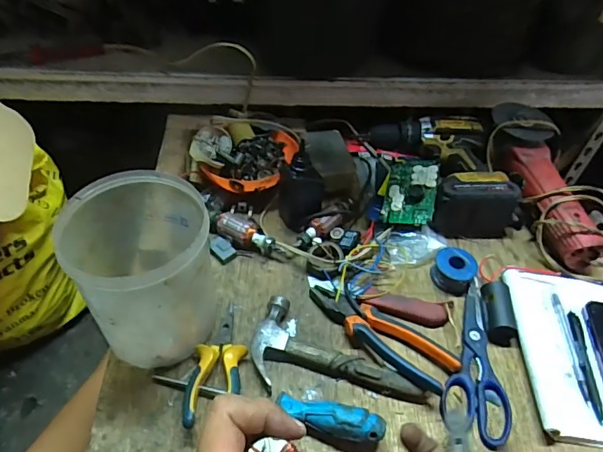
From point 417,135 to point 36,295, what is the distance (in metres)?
0.69

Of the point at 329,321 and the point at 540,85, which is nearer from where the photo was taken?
the point at 329,321

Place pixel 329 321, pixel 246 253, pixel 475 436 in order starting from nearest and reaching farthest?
pixel 475 436 → pixel 329 321 → pixel 246 253

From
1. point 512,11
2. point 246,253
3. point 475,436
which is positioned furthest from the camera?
point 512,11

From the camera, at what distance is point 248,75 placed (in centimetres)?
75.8

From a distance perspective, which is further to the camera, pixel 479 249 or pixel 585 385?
pixel 479 249

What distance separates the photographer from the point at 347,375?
20.63 inches

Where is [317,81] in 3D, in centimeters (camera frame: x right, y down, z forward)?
(2.7, -24.0, 78.0)

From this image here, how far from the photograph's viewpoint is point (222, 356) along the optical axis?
0.52 m

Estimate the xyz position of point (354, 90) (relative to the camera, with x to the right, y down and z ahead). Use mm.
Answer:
(88, -227, 791)

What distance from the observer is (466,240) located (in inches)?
26.68

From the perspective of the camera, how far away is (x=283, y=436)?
0.738 ft

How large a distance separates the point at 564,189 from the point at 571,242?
0.09 metres

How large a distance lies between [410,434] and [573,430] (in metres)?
0.28

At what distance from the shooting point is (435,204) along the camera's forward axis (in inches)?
25.33

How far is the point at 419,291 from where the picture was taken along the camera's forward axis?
2.019ft

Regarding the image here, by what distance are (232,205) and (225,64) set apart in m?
0.24

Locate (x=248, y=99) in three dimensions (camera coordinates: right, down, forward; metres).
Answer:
(-0.088, -0.209, 0.780)

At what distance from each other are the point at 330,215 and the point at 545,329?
1.000 ft

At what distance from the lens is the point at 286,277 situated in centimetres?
62.2

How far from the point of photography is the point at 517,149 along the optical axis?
2.372 ft

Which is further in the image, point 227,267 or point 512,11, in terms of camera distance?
point 512,11

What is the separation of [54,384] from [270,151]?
0.58 meters
